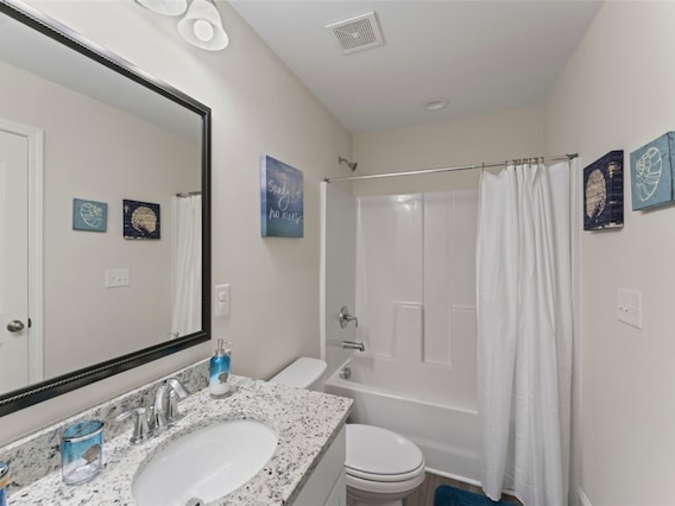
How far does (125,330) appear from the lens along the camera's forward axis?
2.96 ft

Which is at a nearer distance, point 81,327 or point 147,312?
point 81,327

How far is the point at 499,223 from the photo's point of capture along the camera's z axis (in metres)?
1.76

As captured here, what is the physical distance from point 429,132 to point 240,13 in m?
1.76

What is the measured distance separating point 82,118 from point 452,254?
2377mm

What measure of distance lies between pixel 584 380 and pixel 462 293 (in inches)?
38.1

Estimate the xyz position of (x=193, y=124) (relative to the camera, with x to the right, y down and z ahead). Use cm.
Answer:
(-56, -50, 114)

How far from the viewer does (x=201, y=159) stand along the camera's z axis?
116 centimetres

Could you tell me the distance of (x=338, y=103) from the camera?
223cm

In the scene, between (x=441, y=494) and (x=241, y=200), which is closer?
(x=241, y=200)

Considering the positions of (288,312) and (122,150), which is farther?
(288,312)

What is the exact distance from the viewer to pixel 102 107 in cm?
85

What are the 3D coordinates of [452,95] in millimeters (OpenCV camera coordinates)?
(803, -1110, 2144)

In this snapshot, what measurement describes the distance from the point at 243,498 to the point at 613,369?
150 cm

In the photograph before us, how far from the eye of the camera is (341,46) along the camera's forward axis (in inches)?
62.8

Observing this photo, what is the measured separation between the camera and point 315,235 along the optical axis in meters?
2.11

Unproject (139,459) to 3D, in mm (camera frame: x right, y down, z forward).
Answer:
(-503, 522, 743)

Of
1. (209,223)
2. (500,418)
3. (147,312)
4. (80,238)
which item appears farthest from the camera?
(500,418)

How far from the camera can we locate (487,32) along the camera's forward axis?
1.52m

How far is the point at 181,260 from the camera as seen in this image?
109cm

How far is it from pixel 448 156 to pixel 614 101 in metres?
1.35

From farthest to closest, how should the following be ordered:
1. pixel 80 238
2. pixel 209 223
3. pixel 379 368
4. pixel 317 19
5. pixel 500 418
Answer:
pixel 379 368 → pixel 500 418 → pixel 317 19 → pixel 209 223 → pixel 80 238

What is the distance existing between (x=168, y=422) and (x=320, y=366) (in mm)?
968
